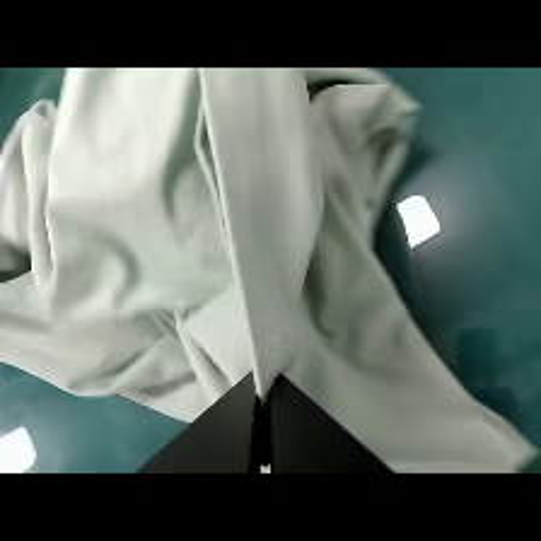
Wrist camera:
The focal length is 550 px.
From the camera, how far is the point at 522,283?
31.6 cm

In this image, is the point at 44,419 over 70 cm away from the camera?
No

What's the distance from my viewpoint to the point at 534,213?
31.5 cm

